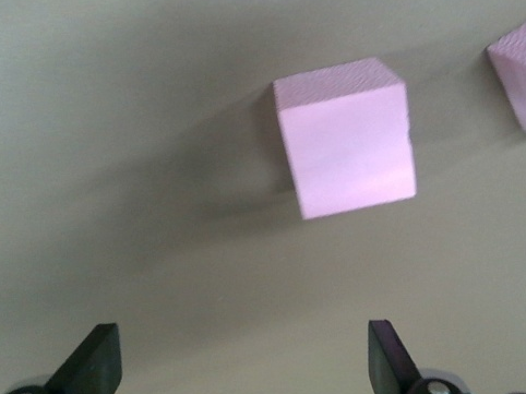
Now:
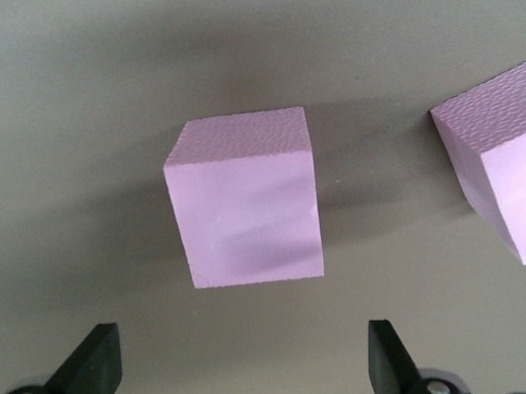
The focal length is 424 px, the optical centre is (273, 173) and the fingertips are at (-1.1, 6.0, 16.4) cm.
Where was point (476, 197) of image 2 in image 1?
out of view
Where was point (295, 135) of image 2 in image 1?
[382, 75]
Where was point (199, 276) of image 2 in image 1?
[310, 206]
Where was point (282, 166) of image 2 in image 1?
[379, 99]
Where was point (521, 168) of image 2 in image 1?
out of view
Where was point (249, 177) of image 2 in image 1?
[352, 112]
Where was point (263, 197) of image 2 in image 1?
[364, 129]
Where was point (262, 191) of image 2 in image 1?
[363, 123]
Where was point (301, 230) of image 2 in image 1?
[397, 155]
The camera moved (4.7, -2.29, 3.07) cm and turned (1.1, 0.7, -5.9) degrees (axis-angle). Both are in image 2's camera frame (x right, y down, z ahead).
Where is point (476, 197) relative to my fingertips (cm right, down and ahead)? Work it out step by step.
Match in image 1: out of view, so can't triangulate
Depth ~ 20.9 cm
Right of the camera = (x - centre x) * depth / focal length = (476 - 273) * 20.9 / 424 = 10.0 cm
Down from the camera = (y - centre y) * depth / focal length = (197 - 173) * 20.9 / 424 = 1.2 cm
From the fingertips = (right, down, depth) - fingertips = (10.0, 1.2, 20.9) - (-1.1, 6.0, 16.4) = (11.1, -4.8, 4.5) cm
Is that point where the fingertips would close? no
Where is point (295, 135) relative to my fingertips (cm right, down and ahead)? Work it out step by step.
Match in image 1: (382, 75)
Lens distortion: small
Corrected for the turn = (382, 75) rotated by (-1.1, -0.7, 5.9) degrees = (385, 95)
Shift in x = 385 - 295 = 90 px
Pixels from centre = 385 - 273 = 112 px
Depth = (focal length * move right - pixels from centre * move ahead) / shift = (424 * 4.7 - 112 * 3.07) / 90 = (1992.8 - 343.84) / 90 = 1648.96 / 90 = 18.3 cm
Right of the camera = (x - centre x) * depth / focal length = (295 - 273) * 18.3 / 424 = 0.9 cm
Down from the camera = (y - centre y) * depth / focal length = (135 - 173) * 18.3 / 424 = -1.6 cm
From the fingertips = (right, down, depth) - fingertips = (0.9, -1.6, 18.3) - (-1.1, 6.0, 16.4) = (2.0, -7.6, 1.9) cm
Is that point where the fingertips would close? no
